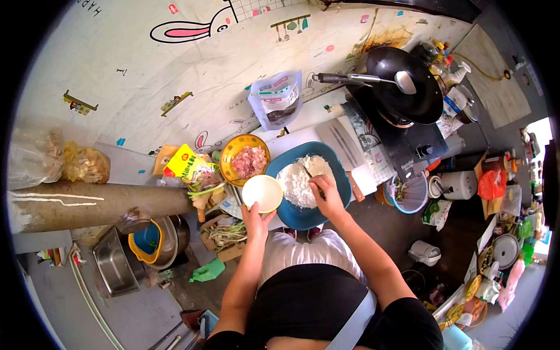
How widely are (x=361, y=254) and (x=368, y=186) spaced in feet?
1.054

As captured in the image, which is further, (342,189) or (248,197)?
(342,189)

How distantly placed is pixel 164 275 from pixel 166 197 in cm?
92.2

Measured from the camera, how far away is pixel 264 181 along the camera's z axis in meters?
0.509

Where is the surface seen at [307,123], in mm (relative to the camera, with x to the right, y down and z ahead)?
(96, -238, 667)

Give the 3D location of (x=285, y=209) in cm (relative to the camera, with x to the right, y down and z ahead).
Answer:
(1.0, 8.7, 62.7)

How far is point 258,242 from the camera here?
0.432 meters

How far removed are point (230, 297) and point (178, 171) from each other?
40.7 centimetres

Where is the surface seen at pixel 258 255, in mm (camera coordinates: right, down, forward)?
(-61, 174, 421)

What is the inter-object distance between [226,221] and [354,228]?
95.5 cm

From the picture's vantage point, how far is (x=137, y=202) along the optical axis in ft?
1.170

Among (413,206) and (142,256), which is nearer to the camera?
(142,256)

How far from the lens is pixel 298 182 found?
63.2cm

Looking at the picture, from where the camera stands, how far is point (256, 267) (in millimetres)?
408

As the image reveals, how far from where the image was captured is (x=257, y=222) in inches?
17.55

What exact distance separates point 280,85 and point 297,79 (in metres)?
0.056

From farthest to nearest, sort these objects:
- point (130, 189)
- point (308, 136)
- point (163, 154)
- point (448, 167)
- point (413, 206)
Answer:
1. point (448, 167)
2. point (413, 206)
3. point (308, 136)
4. point (163, 154)
5. point (130, 189)

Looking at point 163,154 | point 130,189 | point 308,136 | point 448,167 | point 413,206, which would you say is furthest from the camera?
point 448,167

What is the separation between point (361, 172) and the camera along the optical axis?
0.624 meters

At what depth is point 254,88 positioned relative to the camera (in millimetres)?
439

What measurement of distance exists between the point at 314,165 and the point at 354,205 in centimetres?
86.5

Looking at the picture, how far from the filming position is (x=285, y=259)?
1.398 ft

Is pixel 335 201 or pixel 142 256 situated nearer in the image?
pixel 335 201
